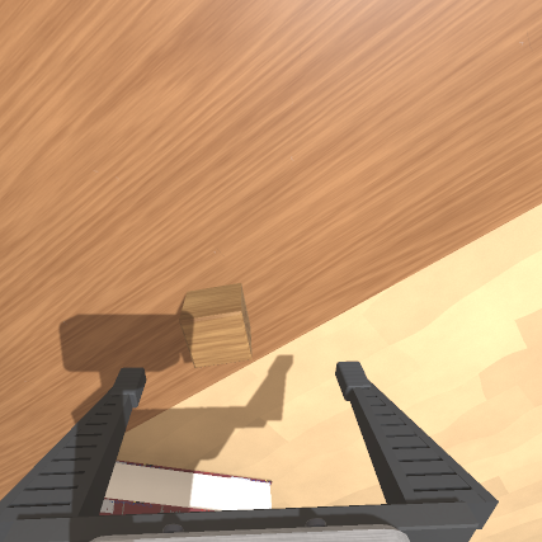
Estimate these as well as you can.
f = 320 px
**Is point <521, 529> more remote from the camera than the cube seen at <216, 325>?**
yes

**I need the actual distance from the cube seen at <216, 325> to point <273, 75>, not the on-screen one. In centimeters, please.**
10.8

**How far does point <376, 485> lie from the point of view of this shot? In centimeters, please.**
26.7

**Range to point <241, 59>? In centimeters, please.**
12.9

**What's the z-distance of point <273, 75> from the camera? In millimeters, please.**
133

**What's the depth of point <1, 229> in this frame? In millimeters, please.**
148

